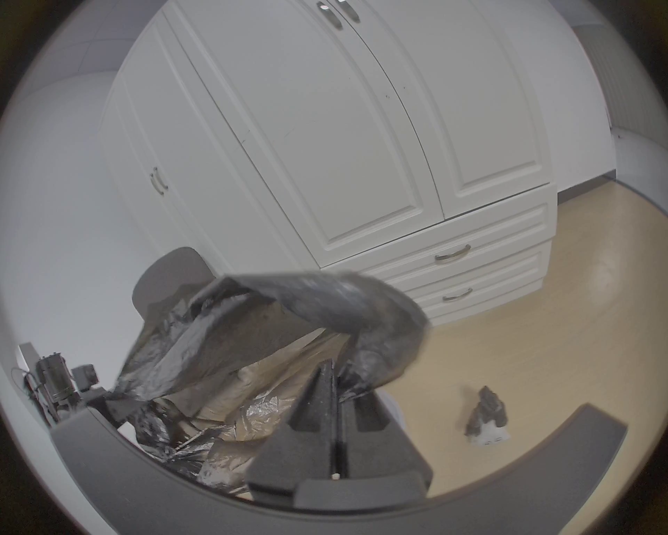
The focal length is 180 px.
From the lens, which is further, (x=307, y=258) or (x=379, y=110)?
(x=307, y=258)

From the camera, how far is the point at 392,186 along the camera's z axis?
41.2cm

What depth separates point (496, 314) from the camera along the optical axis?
21.50 inches

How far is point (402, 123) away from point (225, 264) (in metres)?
0.745

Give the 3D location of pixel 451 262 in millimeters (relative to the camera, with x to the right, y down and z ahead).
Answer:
(354, -18, 482)

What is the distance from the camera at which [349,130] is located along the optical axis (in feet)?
1.157

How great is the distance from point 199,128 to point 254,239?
400mm

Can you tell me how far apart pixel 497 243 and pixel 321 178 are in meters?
0.539

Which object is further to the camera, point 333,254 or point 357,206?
point 333,254

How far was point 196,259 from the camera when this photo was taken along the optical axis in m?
0.595

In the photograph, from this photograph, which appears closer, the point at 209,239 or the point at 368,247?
the point at 368,247

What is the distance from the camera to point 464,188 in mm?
373

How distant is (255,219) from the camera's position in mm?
523

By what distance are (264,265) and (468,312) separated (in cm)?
80.5

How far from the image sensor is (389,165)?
38.4 cm

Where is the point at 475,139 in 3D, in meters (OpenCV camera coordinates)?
(0.338, -0.306, 0.301)

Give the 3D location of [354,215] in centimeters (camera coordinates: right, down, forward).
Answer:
(5.6, -14.4, 47.1)

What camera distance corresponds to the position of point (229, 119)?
357 millimetres

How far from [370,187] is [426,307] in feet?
1.510

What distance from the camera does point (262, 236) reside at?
0.553 m

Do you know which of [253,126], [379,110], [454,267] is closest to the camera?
[379,110]

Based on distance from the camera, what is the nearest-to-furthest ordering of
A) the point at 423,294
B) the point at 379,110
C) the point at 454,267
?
the point at 379,110, the point at 454,267, the point at 423,294

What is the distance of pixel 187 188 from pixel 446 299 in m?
0.990
